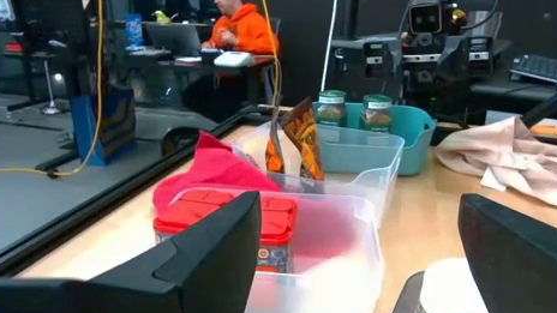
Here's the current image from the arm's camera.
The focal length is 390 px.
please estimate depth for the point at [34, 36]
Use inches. 92.1
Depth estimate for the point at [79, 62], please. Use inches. 92.1
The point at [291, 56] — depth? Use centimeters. 317.3
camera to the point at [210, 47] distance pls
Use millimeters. 2446
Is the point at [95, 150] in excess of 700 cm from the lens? No.
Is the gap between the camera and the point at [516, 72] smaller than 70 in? Yes.
